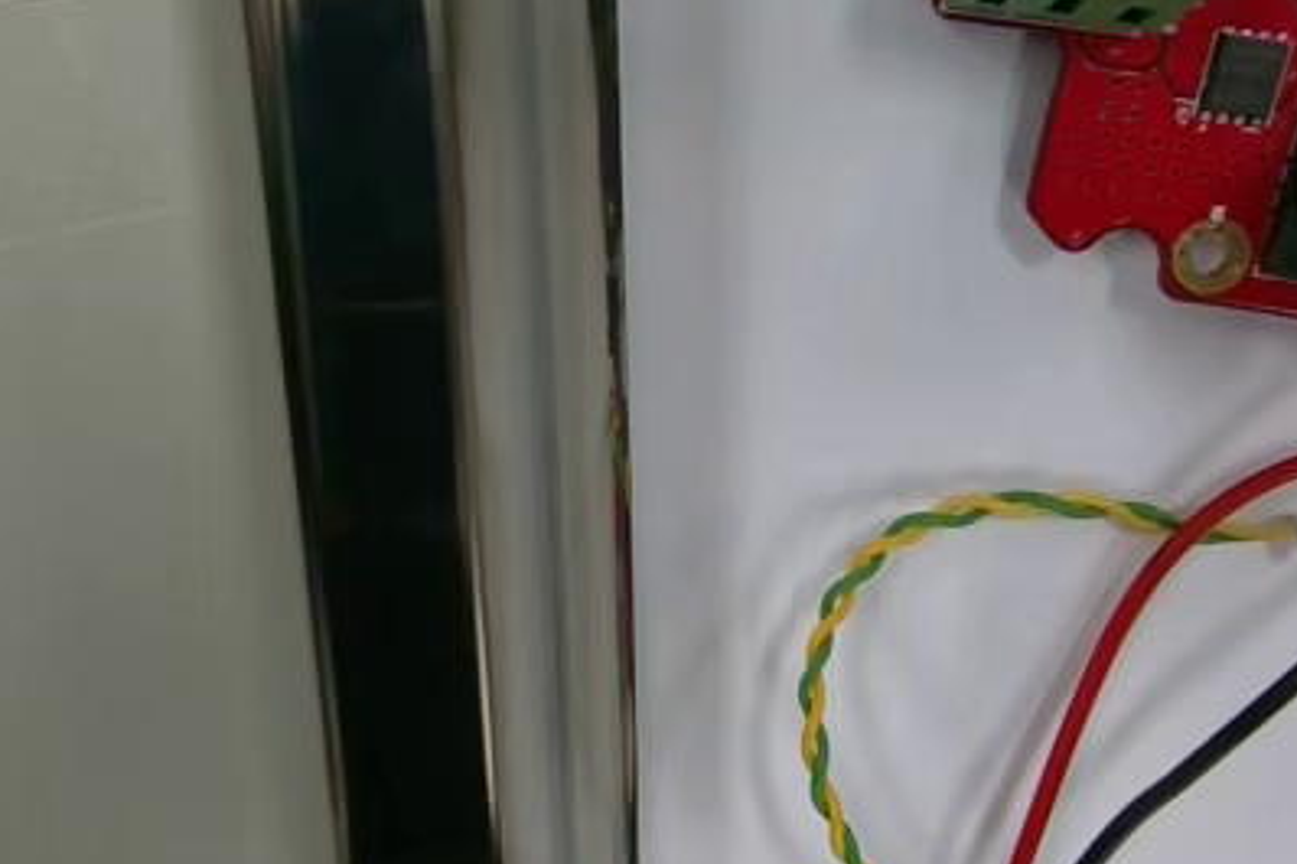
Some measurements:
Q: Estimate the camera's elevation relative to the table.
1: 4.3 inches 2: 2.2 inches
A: 1
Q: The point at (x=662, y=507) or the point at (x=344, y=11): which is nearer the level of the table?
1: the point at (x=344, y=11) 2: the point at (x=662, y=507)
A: 2
